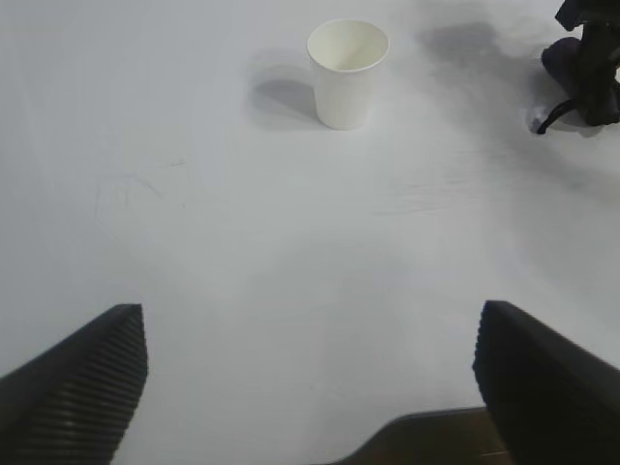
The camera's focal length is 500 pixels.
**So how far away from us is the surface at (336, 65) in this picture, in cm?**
Approximately 49.5 cm.

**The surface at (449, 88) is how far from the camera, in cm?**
Approximately 53.1 cm.

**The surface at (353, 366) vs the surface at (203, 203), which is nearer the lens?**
The surface at (353, 366).

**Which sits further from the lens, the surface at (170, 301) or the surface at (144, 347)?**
The surface at (170, 301).

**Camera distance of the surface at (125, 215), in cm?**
Approximately 44.0 cm.

